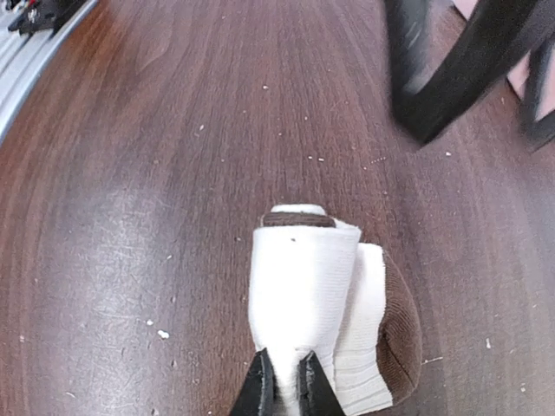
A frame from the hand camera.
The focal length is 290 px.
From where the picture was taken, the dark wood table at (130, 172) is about 13 cm away.
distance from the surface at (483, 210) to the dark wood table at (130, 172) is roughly 20 cm
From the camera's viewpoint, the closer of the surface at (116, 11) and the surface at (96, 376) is the surface at (96, 376).
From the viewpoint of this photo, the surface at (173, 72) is 16 cm away.
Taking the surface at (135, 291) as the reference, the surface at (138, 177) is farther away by 2 cm.
